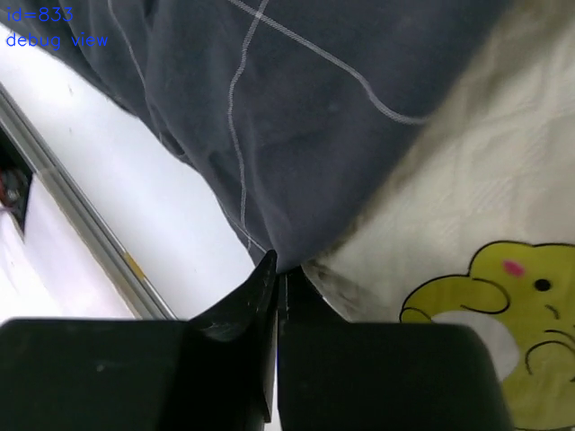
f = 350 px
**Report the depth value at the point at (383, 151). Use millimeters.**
89

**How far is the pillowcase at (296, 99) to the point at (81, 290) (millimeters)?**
405

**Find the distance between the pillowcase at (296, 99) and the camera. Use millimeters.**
101

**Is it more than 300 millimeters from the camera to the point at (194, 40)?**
No.

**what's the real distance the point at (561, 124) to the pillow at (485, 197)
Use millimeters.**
20

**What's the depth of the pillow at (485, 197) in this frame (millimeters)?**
78

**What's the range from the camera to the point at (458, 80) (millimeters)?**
79

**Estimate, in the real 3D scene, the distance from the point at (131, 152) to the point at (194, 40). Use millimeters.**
214

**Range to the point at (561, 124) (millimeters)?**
68

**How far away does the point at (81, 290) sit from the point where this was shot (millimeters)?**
399

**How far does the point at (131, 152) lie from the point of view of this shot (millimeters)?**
301

